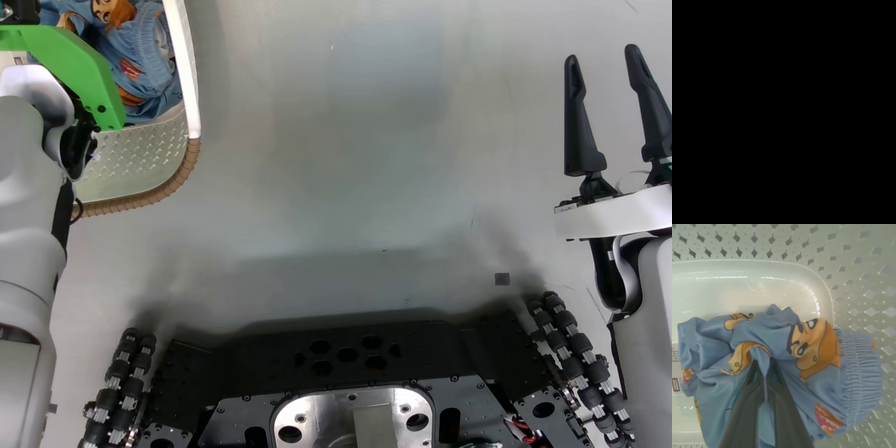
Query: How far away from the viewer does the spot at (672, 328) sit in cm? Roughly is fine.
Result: Around 12 cm
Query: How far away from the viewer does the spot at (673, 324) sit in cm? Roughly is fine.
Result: Around 12 cm
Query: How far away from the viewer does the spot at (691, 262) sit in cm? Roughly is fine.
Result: Around 12 cm
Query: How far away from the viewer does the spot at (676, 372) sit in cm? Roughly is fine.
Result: Around 13 cm
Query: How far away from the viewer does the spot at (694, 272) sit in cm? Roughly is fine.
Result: Around 12 cm
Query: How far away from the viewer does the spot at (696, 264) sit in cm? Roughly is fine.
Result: Around 12 cm
